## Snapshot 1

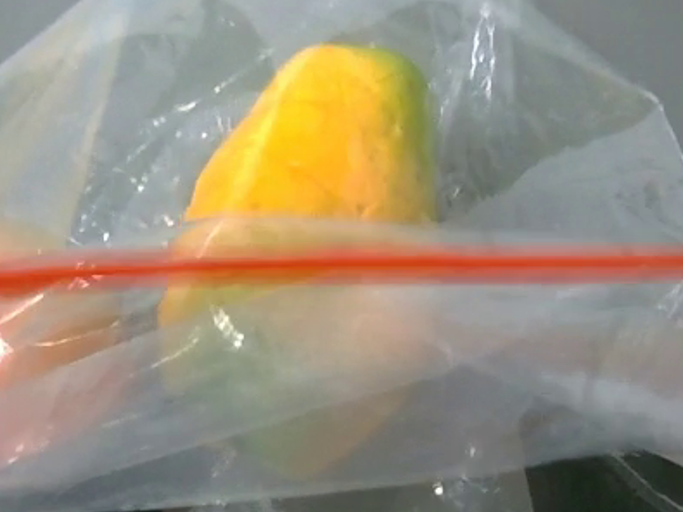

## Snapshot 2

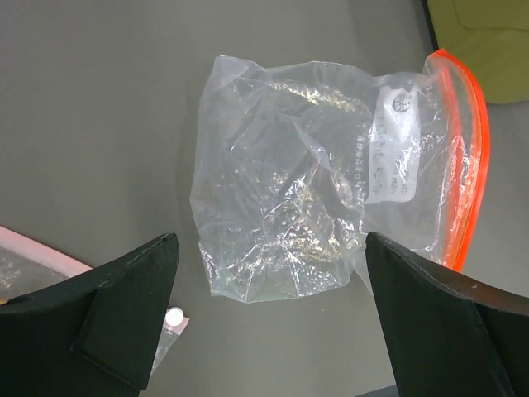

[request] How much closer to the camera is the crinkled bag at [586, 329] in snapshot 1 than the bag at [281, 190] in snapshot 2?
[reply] 15.9 cm
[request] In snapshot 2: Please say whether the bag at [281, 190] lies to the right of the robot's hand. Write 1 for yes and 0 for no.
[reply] 1
